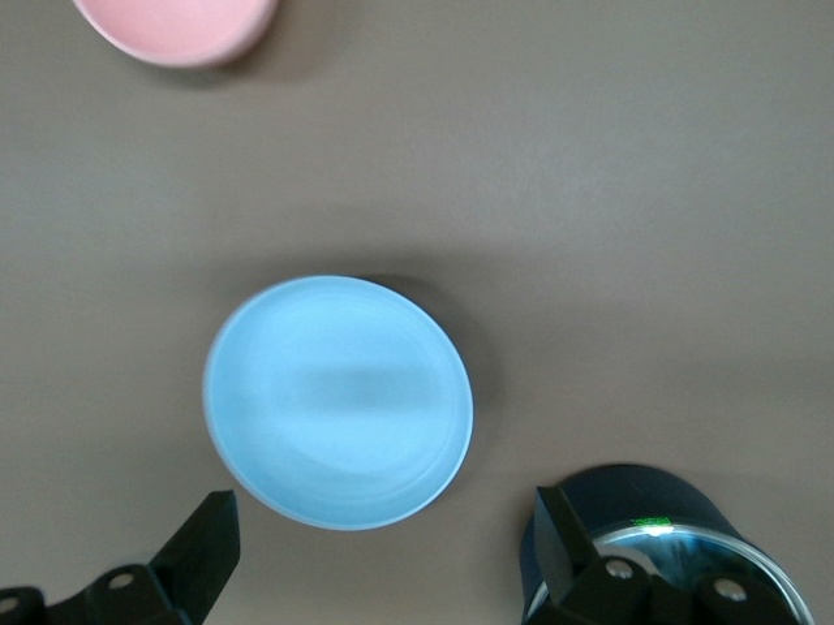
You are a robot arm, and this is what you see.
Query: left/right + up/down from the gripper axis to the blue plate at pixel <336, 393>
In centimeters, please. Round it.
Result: To line the gripper up with the blue plate at pixel <336, 393> in its own frame, it should move 5cm left and 3cm down.
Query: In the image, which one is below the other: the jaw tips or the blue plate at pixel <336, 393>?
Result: The jaw tips appear below the blue plate at pixel <336, 393> in the image.
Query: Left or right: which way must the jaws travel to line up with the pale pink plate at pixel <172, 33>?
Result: In this image, the pale pink plate at pixel <172, 33> sits on the gripper's left.
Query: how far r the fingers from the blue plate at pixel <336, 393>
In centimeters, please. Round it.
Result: The distance separating the blue plate at pixel <336, 393> from the fingertips is 23cm.
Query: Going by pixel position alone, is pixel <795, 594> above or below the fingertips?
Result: Pixel <795, 594> appears below the fingertips in the shot.
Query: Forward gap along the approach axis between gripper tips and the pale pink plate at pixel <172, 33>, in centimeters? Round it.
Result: Depth-wise, along the approach, the pale pink plate at pixel <172, 33> lies in front of the fingers by 21cm.
